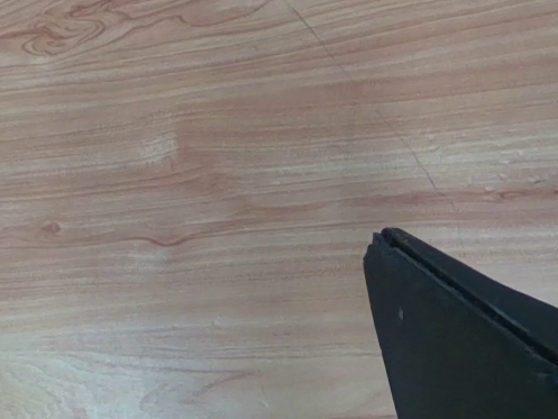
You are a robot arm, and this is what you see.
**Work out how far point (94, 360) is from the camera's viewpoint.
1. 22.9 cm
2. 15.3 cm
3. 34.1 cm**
3.

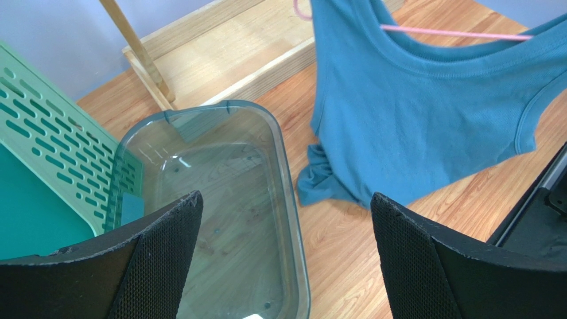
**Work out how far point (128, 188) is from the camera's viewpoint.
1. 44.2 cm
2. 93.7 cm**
1.

